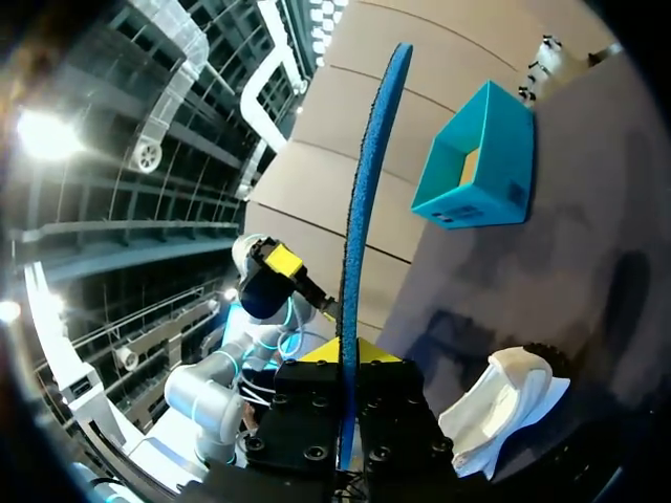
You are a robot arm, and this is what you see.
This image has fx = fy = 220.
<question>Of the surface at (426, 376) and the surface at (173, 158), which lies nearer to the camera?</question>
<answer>The surface at (426, 376).</answer>
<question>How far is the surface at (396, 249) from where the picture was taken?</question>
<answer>1.68 m.</answer>
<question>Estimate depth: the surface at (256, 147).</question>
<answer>5.12 m.</answer>
